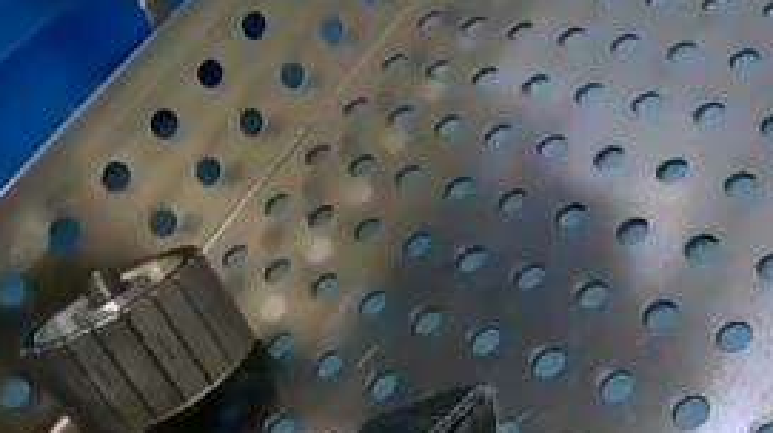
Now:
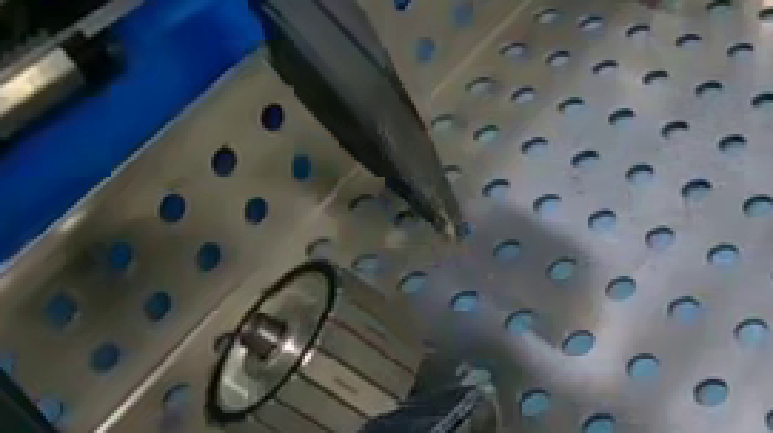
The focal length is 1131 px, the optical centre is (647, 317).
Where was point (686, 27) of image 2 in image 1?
out of view
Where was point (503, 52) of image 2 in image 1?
out of view
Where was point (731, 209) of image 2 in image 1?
out of view
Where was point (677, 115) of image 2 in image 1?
out of view
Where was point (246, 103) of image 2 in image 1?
out of view
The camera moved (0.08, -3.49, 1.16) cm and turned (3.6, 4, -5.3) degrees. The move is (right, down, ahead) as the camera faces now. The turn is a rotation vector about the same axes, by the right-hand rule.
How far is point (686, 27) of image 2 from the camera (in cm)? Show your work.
In image 1: out of view, so can't triangulate
Depth ~ 28.4 cm
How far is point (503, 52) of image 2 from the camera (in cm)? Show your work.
In image 1: out of view, so can't triangulate
Depth ~ 29.5 cm
